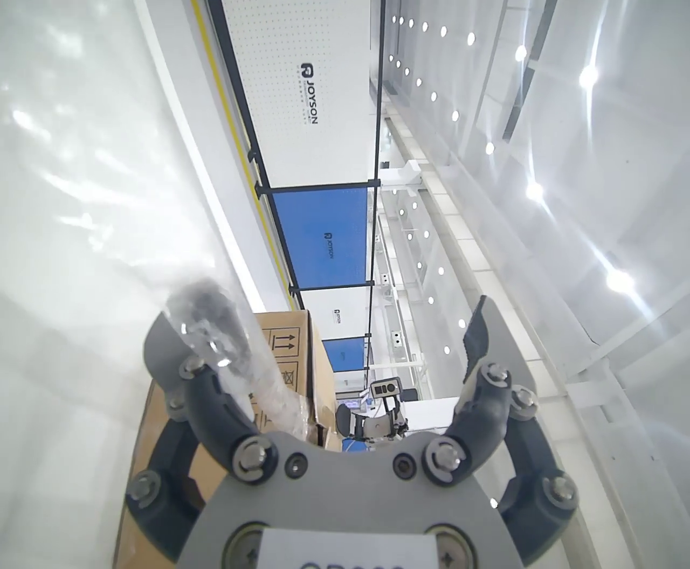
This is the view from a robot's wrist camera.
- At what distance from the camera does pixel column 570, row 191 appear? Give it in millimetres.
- Looks like 4330 millimetres.
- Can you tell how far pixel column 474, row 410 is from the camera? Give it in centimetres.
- It's about 7.1 centimetres away.
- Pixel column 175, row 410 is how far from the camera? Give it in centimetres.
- Pixel column 175, row 410 sits about 7.5 centimetres away.
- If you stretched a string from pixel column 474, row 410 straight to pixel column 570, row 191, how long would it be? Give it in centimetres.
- Just about 597.1 centimetres.
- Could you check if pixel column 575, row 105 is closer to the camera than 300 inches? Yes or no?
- Yes
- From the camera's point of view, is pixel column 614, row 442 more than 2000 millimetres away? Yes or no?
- Yes
